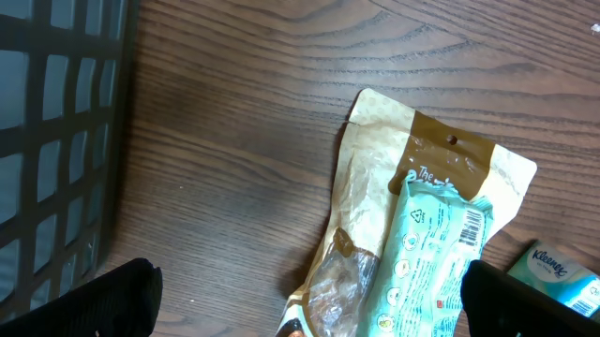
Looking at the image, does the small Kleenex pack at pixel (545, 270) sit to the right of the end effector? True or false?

true

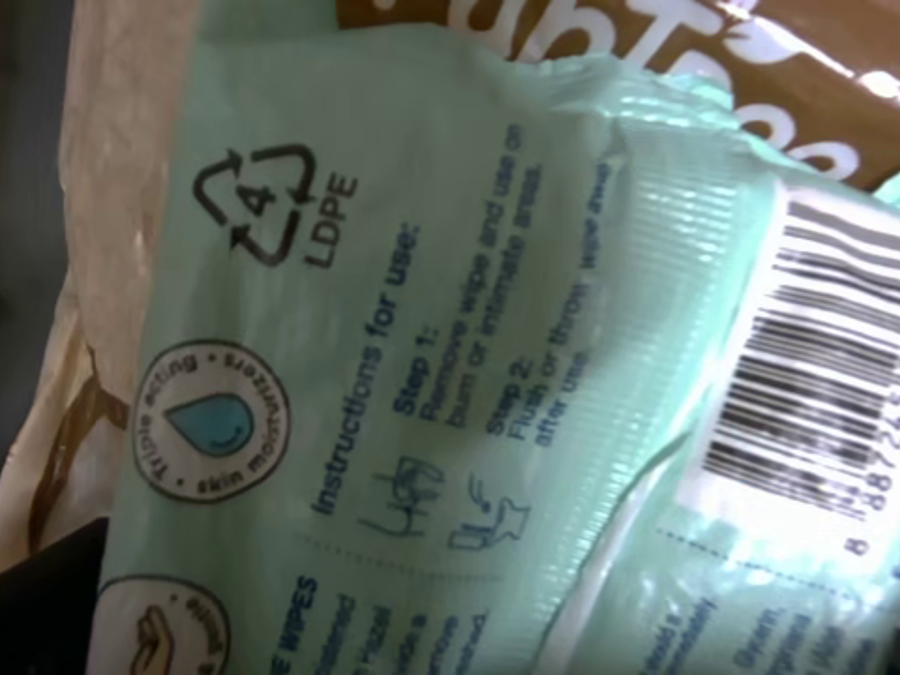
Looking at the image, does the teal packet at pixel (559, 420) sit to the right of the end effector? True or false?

true

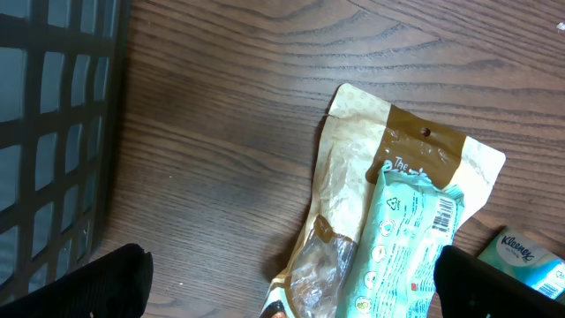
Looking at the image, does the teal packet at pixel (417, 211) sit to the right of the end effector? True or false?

true

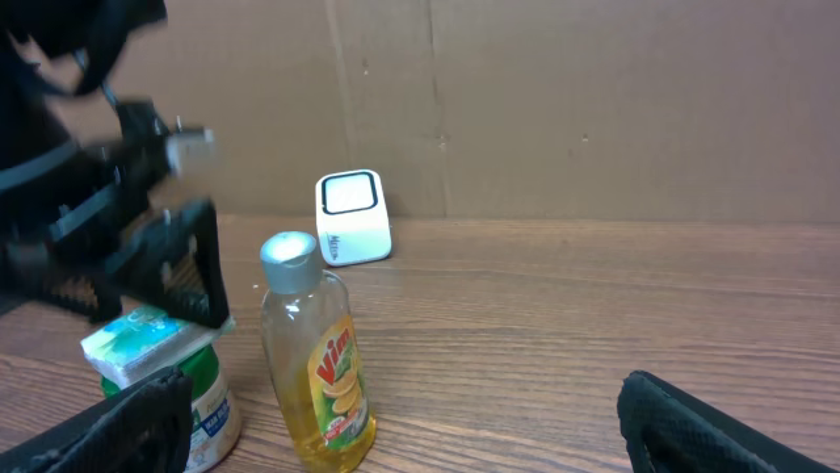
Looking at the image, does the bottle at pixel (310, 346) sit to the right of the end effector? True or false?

false

